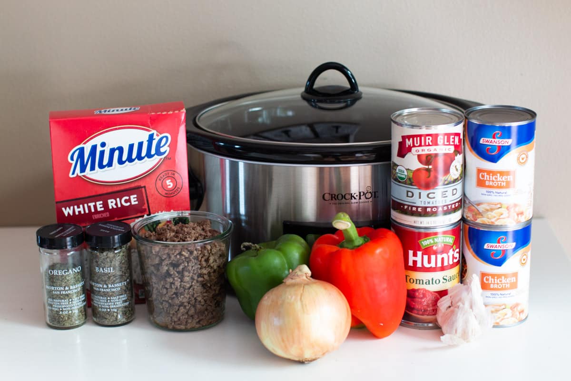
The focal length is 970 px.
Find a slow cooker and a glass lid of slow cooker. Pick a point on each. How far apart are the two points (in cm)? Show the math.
Slow cooker: at (299, 156), depth ≈ 102.7 cm
Glass lid of slow cooker: at (312, 114), depth ≈ 110.5 cm
Difference across the image ≈ 5.3 cm
Depth difference = 110.5 - 102.7 = 7.8 cm
Total distance = sqrt(difference across the image^2 + depth difference^2) = sqrt(5.3^2 + 7.8^2) = 9.4 cm
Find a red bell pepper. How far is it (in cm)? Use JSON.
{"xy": [364, 273], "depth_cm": 97.9}
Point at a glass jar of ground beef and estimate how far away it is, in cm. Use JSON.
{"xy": [183, 267], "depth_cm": 99.8}
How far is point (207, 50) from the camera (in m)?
1.278
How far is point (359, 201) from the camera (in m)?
1.048
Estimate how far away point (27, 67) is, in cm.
128.8
